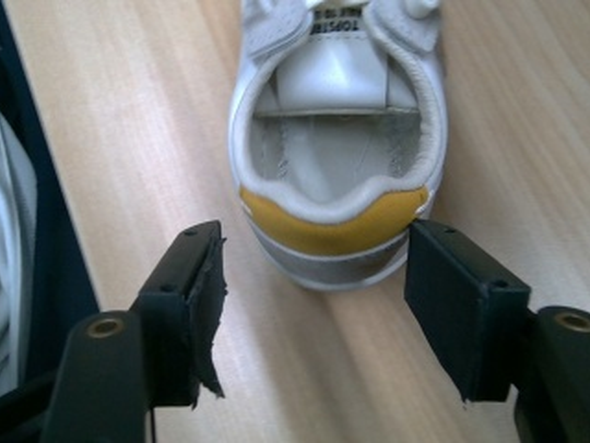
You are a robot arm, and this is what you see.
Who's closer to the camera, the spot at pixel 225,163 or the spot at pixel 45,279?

spot at pixel 225,163

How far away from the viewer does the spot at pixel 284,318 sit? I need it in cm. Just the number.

15.4

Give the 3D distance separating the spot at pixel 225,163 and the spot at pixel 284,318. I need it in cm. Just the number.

6.6

